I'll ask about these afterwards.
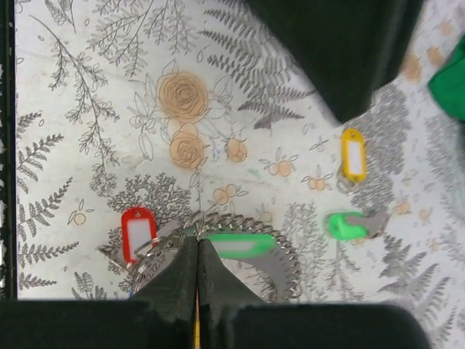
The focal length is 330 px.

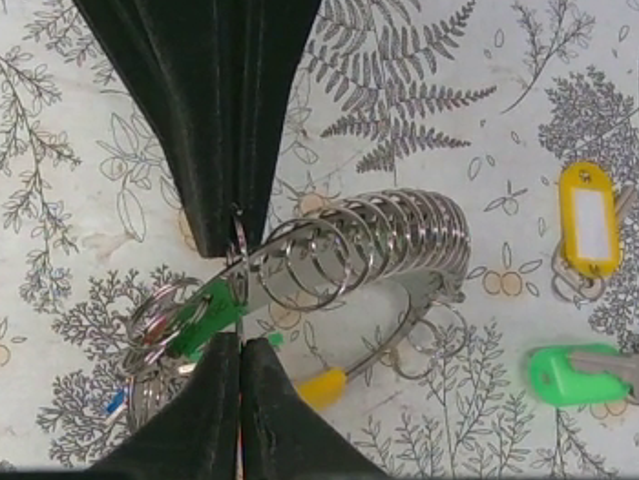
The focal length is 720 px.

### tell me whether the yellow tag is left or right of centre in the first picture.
right

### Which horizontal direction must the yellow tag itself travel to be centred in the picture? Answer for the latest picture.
left

